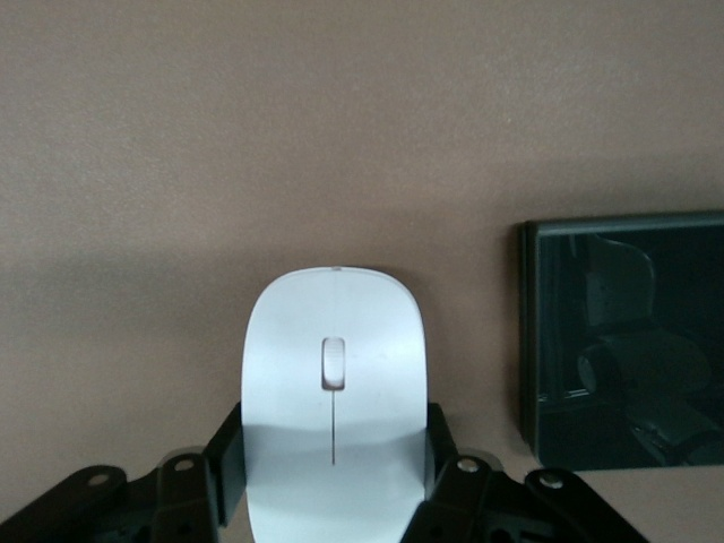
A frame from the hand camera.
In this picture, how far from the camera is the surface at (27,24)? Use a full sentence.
Relative to the camera, the surface at (27,24) sits at a depth of 13.8 centimetres.
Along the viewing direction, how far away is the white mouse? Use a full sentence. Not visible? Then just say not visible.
From where the picture was taken, the white mouse is about 13.2 centimetres away.
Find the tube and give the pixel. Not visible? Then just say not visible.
not visible
